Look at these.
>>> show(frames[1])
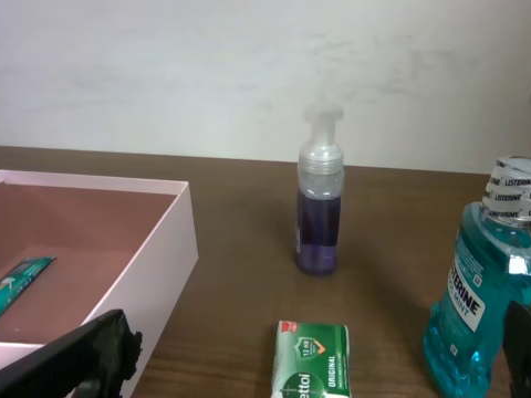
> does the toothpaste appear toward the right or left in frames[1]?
Left
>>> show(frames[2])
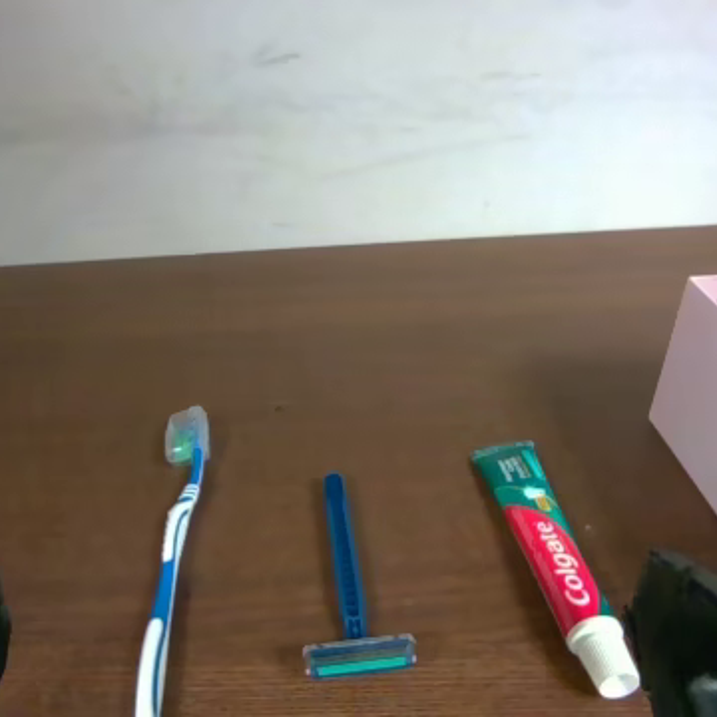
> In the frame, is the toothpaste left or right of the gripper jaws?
Right
